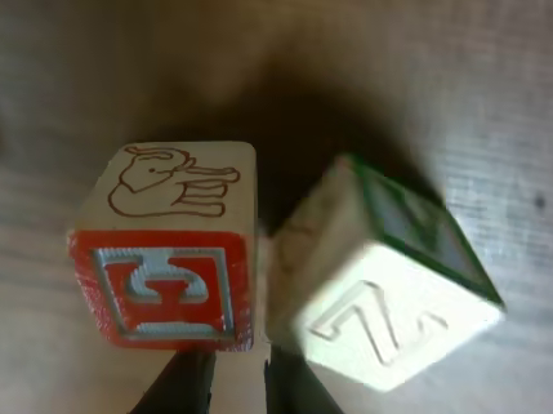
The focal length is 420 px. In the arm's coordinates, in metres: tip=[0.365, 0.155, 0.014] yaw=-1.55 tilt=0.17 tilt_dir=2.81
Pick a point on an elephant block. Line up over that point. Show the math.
Elephant block: pixel (160, 239)
Where the gripper would land: (240, 286)
Error right in the image ≈ -0.011 m
Error up in the image ≈ 0.042 m
Image right, in the arm's axes = (cos(yaw), sin(yaw)) = (cos(-1.55), sin(-1.55)) = (0.021, -1.000)
Image up, in the arm's axes = (-sin(yaw), cos(yaw)) = (1.000, 0.021)
Move = error right × image right + error up × image up = -0.011 × (0.021, -1.000) + 0.042 × (1.000, 0.021) = (0.042, 0.012) m
New position = tip + move = (0.365, 0.155) + (0.042, 0.012) = (0.407, 0.167) m
Length of the move = √(0.042² + 0.012²) = 0.044 m
Already lined up (within 0.02 m)? 0.044 ≥ 0.02, so no
